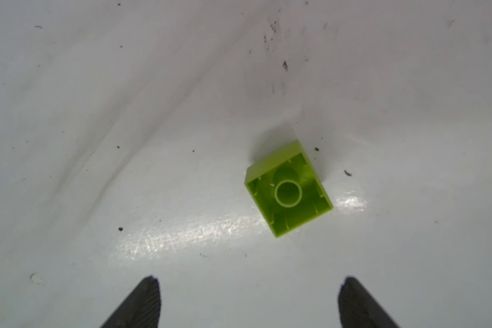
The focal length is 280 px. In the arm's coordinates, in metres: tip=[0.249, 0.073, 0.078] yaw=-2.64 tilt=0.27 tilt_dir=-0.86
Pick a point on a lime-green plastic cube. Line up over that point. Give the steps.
Lime-green plastic cube: at (284, 186)
Going straight down, the gripper lands at: (257, 205)
Gap right in the picture: about 0.014 m
Gap up in the picture: about 0.017 m
Picture right, in the arm's axes = (cos(yaw), sin(yaw)) = (cos(-2.64), sin(-2.64)) = (-0.877, -0.481)
Picture up, in the arm's axes = (-sin(yaw), cos(yaw)) = (0.481, -0.877)
Move = gap right * picture right + gap up * picture up = 0.014 * (-0.877, -0.481) + 0.017 * (0.481, -0.877) = (-0.004, -0.022) m
Goal = tip + move = (0.249, 0.073) + (-0.004, -0.022) = (0.245, 0.051) m
Length of the move = sqrt((-0.004)^2 + (-0.022)^2) = 0.022 m
Already lined up (within 0.02 m)? 0.022 >= 0.02, so no
